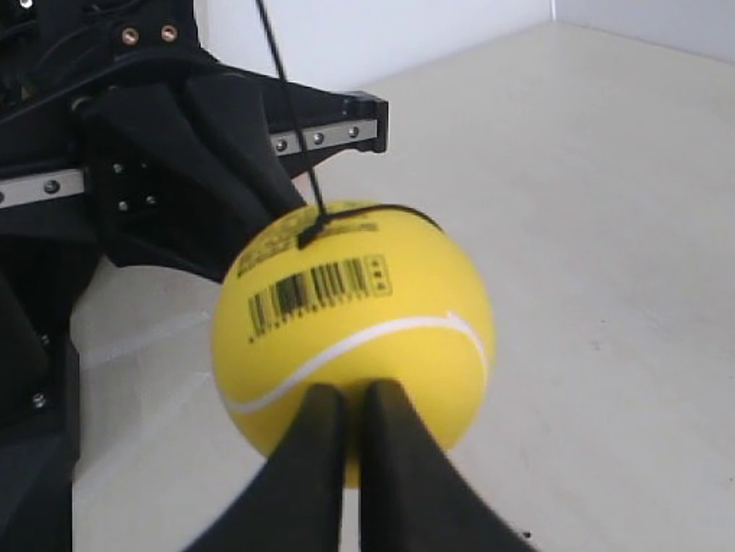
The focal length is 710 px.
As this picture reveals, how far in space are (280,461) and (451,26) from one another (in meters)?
0.83

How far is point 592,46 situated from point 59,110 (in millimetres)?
745

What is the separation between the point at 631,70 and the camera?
0.74 metres

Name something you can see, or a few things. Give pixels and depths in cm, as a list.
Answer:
- barcode label (315, 279): 12.0 cm

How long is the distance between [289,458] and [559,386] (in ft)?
1.06

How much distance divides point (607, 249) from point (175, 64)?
359mm

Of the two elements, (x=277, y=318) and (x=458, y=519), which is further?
(x=277, y=318)

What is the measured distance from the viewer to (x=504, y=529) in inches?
3.03

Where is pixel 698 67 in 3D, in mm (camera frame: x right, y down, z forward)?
(334, -211, 722)

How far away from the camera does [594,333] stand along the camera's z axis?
42.1 cm

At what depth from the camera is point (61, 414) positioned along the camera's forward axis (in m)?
0.42

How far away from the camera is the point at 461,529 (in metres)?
0.08

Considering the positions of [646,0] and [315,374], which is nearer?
[315,374]

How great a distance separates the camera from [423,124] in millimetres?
728

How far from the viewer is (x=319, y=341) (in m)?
0.12

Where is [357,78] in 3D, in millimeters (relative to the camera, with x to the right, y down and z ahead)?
(-12, -234, 836)

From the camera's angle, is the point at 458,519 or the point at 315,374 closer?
the point at 458,519

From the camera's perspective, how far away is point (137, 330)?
0.51 meters
